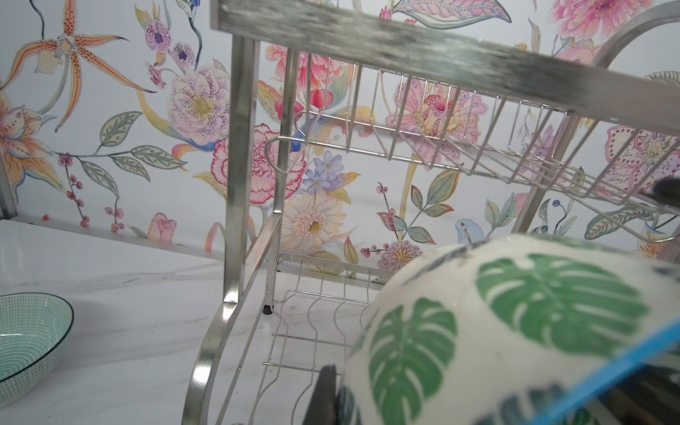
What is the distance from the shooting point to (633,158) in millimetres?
468

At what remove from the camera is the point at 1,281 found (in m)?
0.393

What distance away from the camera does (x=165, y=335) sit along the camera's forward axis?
36.6 centimetres

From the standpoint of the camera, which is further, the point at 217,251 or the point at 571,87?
the point at 217,251

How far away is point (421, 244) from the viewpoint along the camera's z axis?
55.3cm

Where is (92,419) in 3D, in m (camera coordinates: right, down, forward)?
(-0.231, 0.180, 0.275)

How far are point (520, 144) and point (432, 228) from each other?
0.630ft

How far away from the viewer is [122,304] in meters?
0.394

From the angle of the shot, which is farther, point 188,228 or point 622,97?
point 188,228

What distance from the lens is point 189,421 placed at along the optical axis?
0.580 feet

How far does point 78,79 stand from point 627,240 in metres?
0.956

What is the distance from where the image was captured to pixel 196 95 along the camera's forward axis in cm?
47.2

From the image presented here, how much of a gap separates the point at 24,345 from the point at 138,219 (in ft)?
0.908

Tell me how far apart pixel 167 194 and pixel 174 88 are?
0.171m

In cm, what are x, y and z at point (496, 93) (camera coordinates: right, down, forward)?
(5.1, -3.6, 9.7)

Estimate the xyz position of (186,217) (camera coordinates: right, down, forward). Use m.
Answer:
(-0.281, 0.009, 0.547)

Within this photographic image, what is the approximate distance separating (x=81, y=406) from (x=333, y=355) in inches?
10.21

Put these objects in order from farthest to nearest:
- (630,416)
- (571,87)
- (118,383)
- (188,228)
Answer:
(188,228) > (118,383) > (571,87) > (630,416)

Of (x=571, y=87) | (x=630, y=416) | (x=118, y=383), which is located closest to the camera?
(x=630, y=416)

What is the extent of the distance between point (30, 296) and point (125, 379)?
0.127m

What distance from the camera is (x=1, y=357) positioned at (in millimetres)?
293

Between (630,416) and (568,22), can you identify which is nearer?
(630,416)

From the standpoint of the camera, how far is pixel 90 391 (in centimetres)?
29.5
